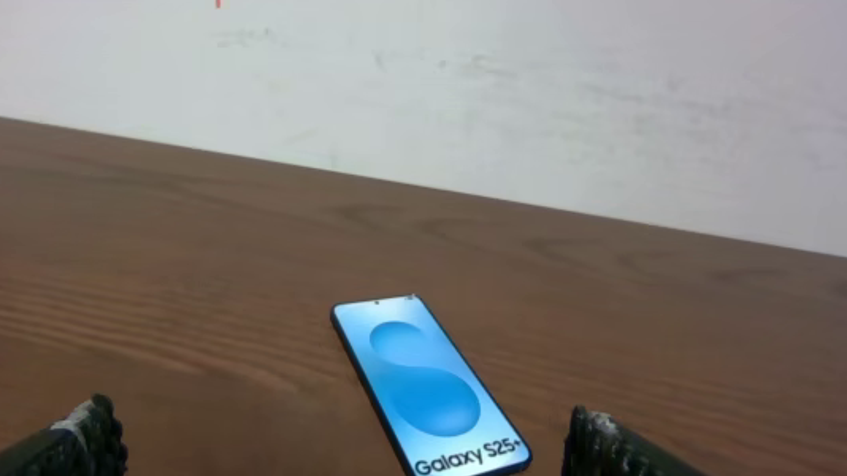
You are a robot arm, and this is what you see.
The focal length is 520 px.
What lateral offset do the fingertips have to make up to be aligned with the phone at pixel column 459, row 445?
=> Best guess: 63 mm to the right.
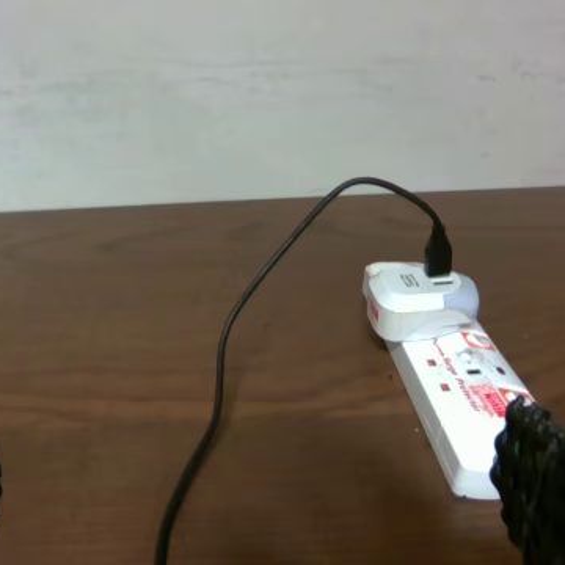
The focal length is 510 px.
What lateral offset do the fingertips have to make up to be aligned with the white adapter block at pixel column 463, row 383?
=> Best guess: 132 mm to the right.
